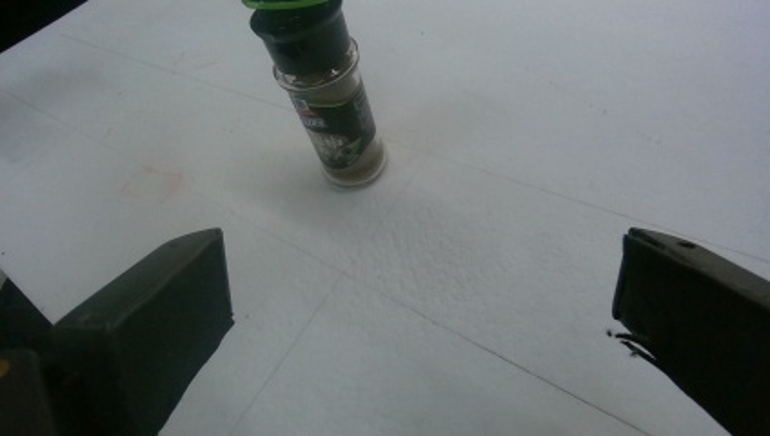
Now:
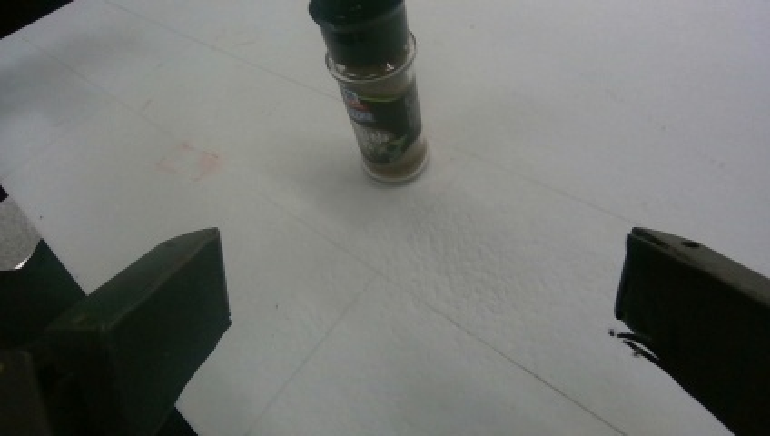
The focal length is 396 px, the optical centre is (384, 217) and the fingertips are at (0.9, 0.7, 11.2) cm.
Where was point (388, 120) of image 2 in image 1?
[340, 124]
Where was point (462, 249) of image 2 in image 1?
[423, 243]
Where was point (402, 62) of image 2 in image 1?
[346, 67]
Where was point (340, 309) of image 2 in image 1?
[309, 313]
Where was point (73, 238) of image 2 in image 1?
[37, 272]
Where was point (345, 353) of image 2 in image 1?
[317, 354]
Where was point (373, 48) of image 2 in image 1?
[315, 55]
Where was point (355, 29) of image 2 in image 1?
[295, 39]
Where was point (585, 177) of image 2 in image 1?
[536, 164]
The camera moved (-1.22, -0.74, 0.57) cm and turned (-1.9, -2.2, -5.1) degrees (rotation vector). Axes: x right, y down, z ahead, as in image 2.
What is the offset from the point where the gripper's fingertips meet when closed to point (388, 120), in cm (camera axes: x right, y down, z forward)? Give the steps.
In image 1: (340, 124)
Lens distortion: small
Without the rotation = (340, 124) rotated by (1.9, 2.2, 5.1) degrees = (364, 107)
Disparity in x = 364 - 388 = -24 px
Pixels from centre = 364 - 384 = -20 px
Depth = (focal length * move right - pixels from centre * move ahead) / disparity = (396 * (-1.22) - (-20) * 0.57) / (-24) = (-483.12 - (-11.4)) / (-24) = -471.72 / (-24) = 19.7 cm
Right of the camera = (x - centre x) * depth / focal length = (388 - 384) * 19.7 / 396 = 0.2 cm
Down from the camera = (y - centre y) * depth / focal length = (120 - 217) * 19.7 / 396 = -4.8 cm
Offset = (right, down, depth) - fingertips = (0.2, -4.8, 19.7) - (0.9, 0.7, 11.2) = (-0.7, -5.5, 8.5) cm
Is that point where the fingertips would close? no
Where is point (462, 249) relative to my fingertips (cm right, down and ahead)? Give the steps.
In image 1: (423, 243)
Lens distortion: small
Without the rotation = (423, 243) rotated by (1.9, 2.2, 5.1) degrees = (436, 234)
Disparity in x = 436 - 462 = -26 px
Pixels from centre = 436 - 384 = 52 px
Depth = (focal length * move right - pixels from centre * move ahead) / disparity = (396 * (-1.22) - 52 * 0.57) / (-26) = (-483.12 - 29.64) / (-26) = -512.76 / (-26) = 19.7 cm
Right of the camera = (x - centre x) * depth / focal length = (462 - 384) * 19.7 / 396 = 3.9 cm
Down from the camera = (y - centre y) * depth / focal length = (249 - 217) * 19.7 / 396 = 1.6 cm
Offset = (right, down, depth) - fingertips = (3.9, 1.6, 19.7) - (0.9, 0.7, 11.2) = (3.0, 0.9, 8.5) cm
Is that point where the fingertips would close? no
